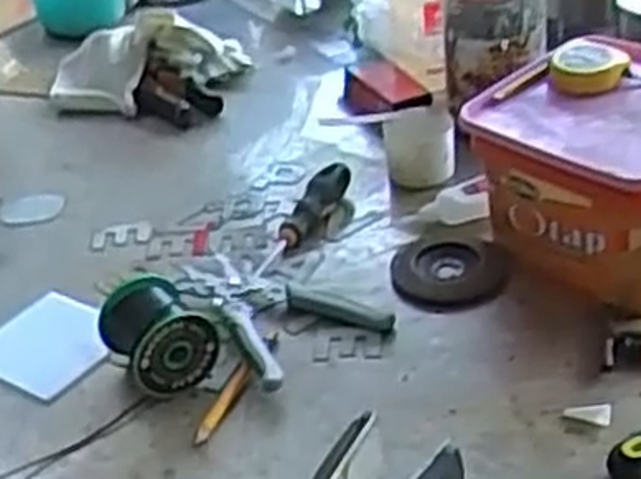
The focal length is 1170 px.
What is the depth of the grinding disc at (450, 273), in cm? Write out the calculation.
Edge pixels: (390, 273), (509, 273)
True size: about 10.3 cm
Size in the image = 509 - 390 = 119 px
Distance = focal length * true size / size in the image = 1170 * 10.3 / 119 = 101.3 cm
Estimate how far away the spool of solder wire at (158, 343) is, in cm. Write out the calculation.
Edge pixels: (112, 290), (203, 380)
True size: about 10.0 cm
Size in the image = sqrt((203 - 112)^2 + (380 - 290)^2) = 128 px
Distance = focal length * true size / size in the image = 1170 * 10.0 / 128 = 91.4 cm
